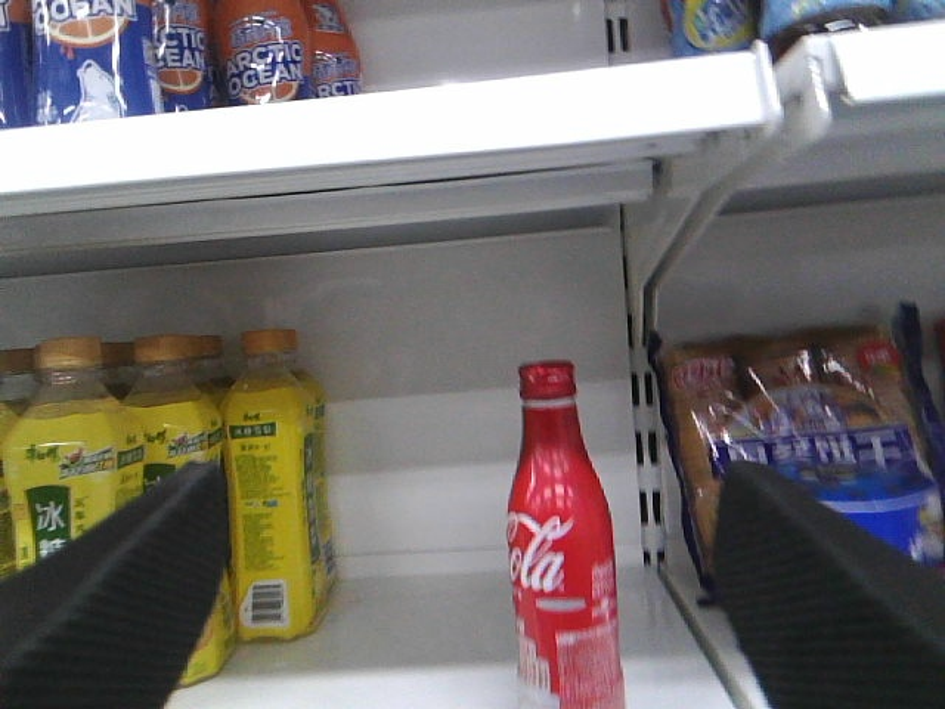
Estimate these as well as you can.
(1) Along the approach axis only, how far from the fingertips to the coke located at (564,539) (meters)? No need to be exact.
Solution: About 0.19 meters.
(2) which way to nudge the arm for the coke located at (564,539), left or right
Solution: Right.
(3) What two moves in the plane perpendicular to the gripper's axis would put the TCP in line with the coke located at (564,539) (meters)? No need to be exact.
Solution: Right 0.04 meters and down 0.15 meters.
